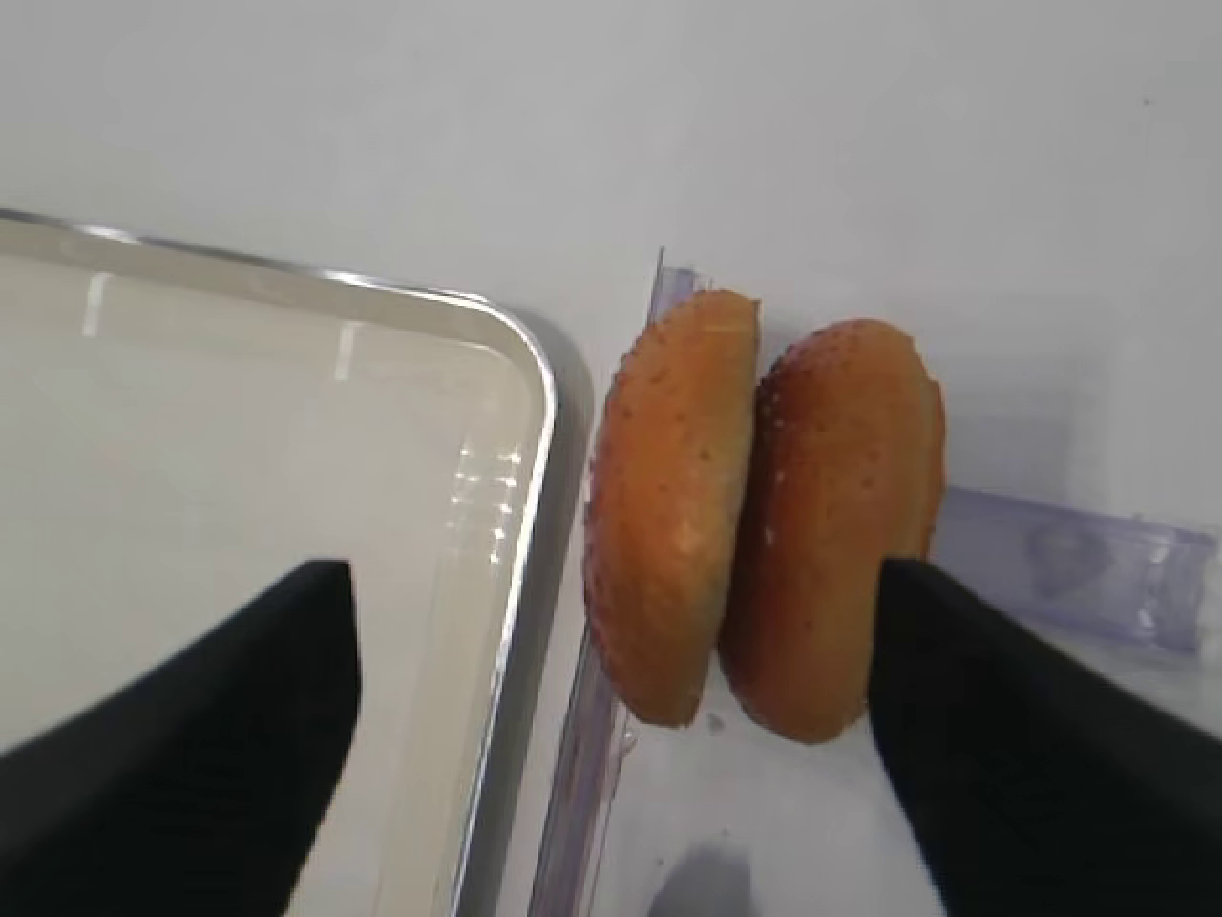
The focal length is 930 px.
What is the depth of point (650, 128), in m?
0.28
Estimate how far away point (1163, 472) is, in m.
0.26
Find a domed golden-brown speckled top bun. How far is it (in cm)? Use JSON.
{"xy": [673, 447], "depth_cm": 16.6}
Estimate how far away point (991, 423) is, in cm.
26.5
